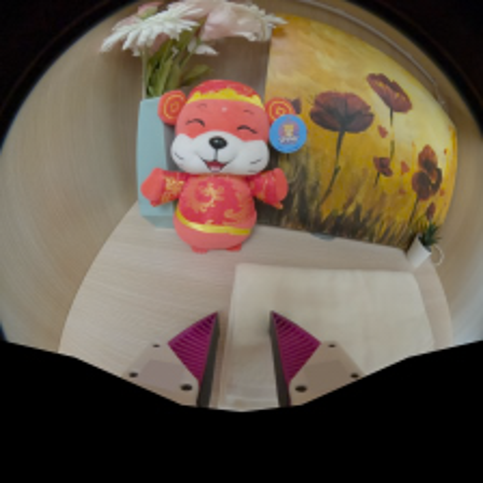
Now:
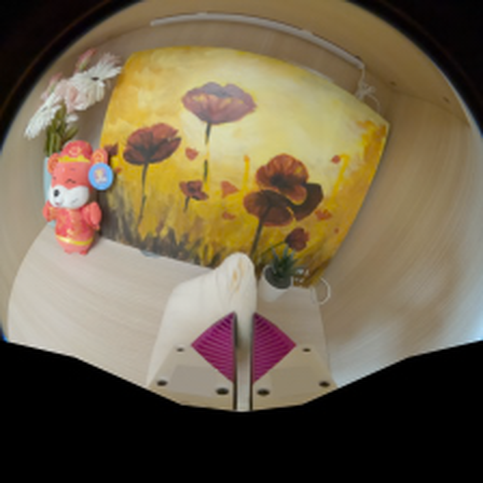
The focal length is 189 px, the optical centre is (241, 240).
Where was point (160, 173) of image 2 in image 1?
[357, 144]
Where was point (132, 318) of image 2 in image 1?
[353, 312]
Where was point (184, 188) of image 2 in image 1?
[377, 163]
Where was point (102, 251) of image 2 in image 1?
[262, 242]
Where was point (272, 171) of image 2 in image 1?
[424, 157]
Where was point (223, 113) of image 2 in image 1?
[397, 103]
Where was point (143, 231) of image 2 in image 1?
[326, 209]
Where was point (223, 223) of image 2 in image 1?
[398, 198]
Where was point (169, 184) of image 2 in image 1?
[364, 157]
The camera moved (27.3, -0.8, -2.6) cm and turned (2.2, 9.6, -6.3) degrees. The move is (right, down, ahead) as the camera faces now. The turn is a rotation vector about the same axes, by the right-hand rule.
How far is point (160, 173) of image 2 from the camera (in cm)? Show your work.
In image 1: (357, 144)
Lens distortion: too large to triangulate
Depth ≈ 26.6 cm
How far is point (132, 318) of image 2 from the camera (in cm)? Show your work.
In image 1: (353, 312)
Lens distortion: too large to triangulate
Depth ≈ 24.5 cm
